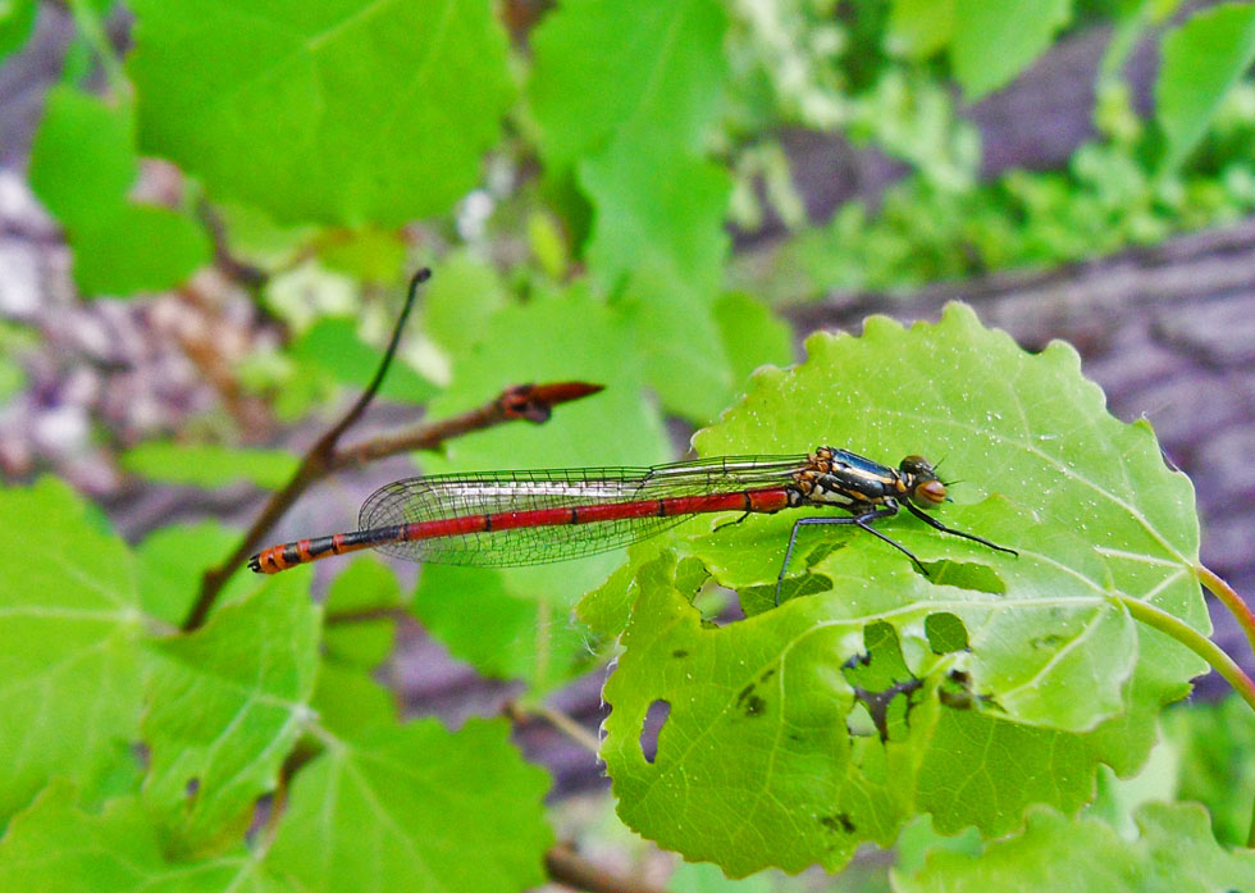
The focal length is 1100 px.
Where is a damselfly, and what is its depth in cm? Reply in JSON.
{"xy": [620, 505], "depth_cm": 5.9}
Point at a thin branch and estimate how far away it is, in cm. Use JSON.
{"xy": [383, 446], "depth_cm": 5.1}
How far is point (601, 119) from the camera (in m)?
0.065
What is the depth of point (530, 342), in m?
0.062
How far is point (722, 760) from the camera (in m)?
0.039
